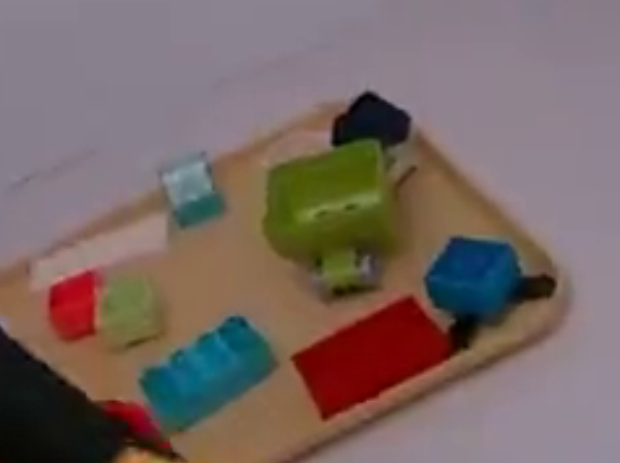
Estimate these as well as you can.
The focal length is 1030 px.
**Question:** Is the blue brick @ (474, 273) small enough across to fit a 9.4cm opening? (yes/no)
**Answer:** Yes.

**Question:** what depth is the blue brick @ (474, 273) at
(Unit: centimeters) Digits only.
**Answer:** 46.3

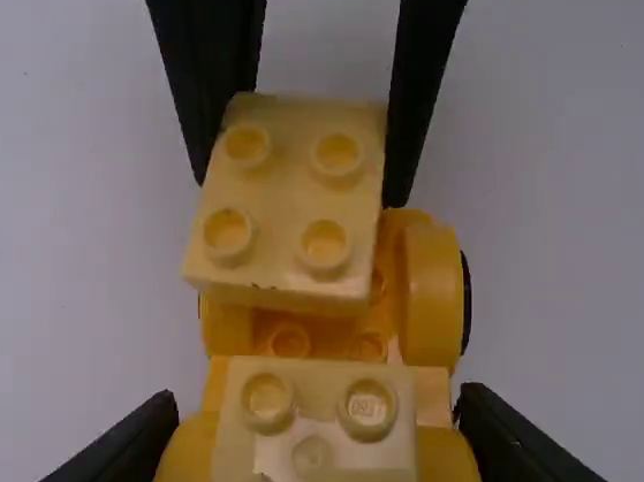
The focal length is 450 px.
**Question:** Is the yellow block @ (286, 228) small enough across to fit a 1.5cm opening? (yes/no)
**Answer:** No.

**Question:** what depth is the yellow block @ (286, 228) at
(Unit: centimeters) Digits only.
**Answer:** 7.5

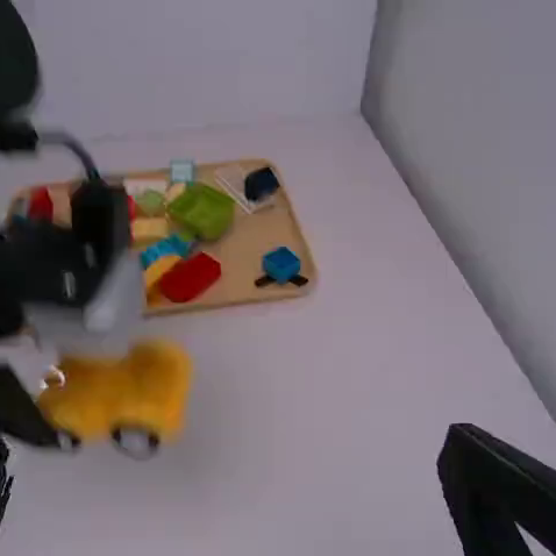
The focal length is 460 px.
**Question:** Is the red block @ (191, 276) small enough across to fit a 2cm opening? (yes/no)
**Answer:** No.

**Question:** what depth is the red block @ (191, 276) at
(Unit: centimeters) Digits only.
**Answer:** 50.5

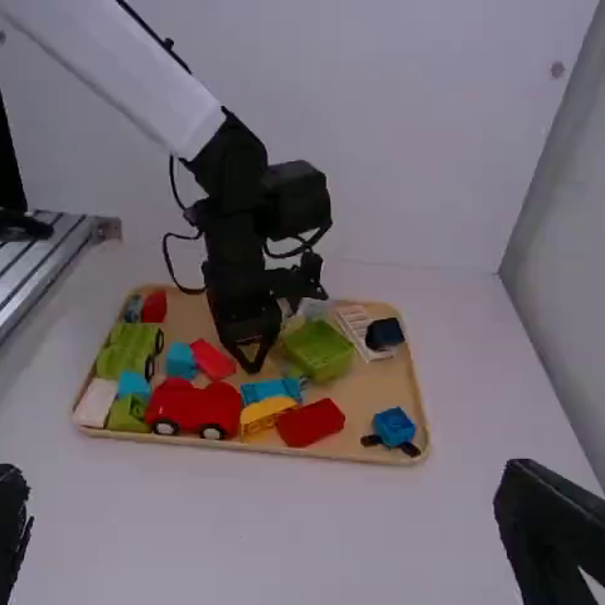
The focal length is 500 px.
**Question:** what depth is the red wheeled car @ (179, 409) at
(Unit: centimeters) Digits only.
**Answer:** 50.2

